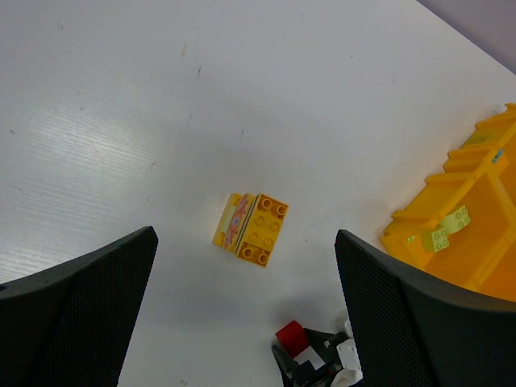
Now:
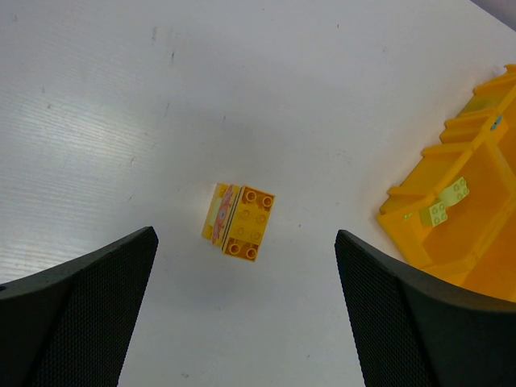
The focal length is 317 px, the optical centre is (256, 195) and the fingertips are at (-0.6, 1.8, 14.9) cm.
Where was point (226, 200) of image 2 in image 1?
[240, 207]
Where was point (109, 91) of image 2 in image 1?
[138, 99]
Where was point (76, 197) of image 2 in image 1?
[98, 195]
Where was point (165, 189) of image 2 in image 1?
[181, 195]
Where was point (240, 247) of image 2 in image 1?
[253, 251]
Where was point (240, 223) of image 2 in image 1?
[254, 229]
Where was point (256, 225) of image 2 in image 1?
[269, 232]
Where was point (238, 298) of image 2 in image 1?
[243, 307]
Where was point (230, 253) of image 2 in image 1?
[243, 257]
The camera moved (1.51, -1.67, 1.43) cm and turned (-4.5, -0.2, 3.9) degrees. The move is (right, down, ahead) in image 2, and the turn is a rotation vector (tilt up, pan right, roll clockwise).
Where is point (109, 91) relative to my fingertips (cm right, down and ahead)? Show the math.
Match in image 1: (138, 99)
Lens distortion: small
Without the rotation = (138, 99) rotated by (4.5, 0.2, -3.9) degrees = (129, 80)
Disparity in x = 129 - 109 = 20 px
Pixels from centre = 129 - 256 = -127 px
Depth = (focal length * move right - pixels from centre * move ahead) / disparity = (317 * 1.51 - (-127) * 1.43) / 20 = (478.67 - (-181.61)) / 20 = 660.28 / 20 = 33.0 cm
Right of the camera ≈ -15.6 cm
Down from the camera ≈ -11.0 cm
From the fingertips = (right, down, depth) - fingertips = (-15.6, -11.0, 33.0) - (-0.6, 1.8, 14.9) = (-15.0, -12.8, 18.1) cm
Between the fingers? no
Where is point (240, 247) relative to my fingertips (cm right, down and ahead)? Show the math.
Match in image 1: (253, 251)
Lens distortion: small
Without the rotation = (253, 251) rotated by (4.5, 0.2, -3.9) degrees = (257, 226)
Disparity in y = 226 - 247 = -21 px
Pixels from centre = 226 - 195 = 31 px
Depth = (focal length * move down - pixels from centre * move ahead) / disparity = (317 * (-1.67) - 31 * 1.43) / (-21) = (-529.39 - 44.33) / (-21) = -573.72 / (-21) = 27.3 cm
Right of the camera = (x - centre x) * depth / focal length = (240 - 256) * 27.3 / 317 = -1.4 cm
Down from the camera = (y - centre y) * depth / focal length = (247 - 195) * 27.3 / 317 = 4.5 cm
From the fingertips = (right, down, depth) - fingertips = (-1.4, 4.5, 27.3) - (-0.6, 1.8, 14.9) = (-0.8, 2.7, 12.4) cm
Between the fingers? no
